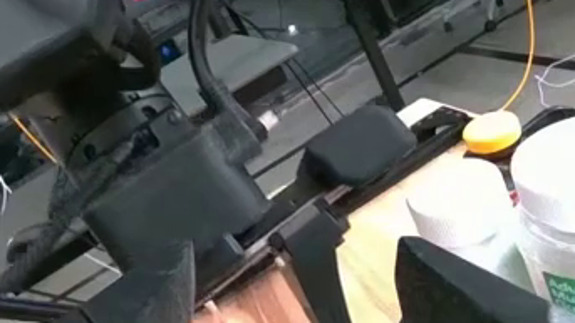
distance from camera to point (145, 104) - 0.22 m.
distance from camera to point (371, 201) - 0.75 m.
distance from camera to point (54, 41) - 0.16 m.
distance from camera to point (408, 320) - 0.10 m.
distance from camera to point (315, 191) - 0.23 m.
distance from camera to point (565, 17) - 3.15 m.
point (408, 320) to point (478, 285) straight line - 0.02 m.
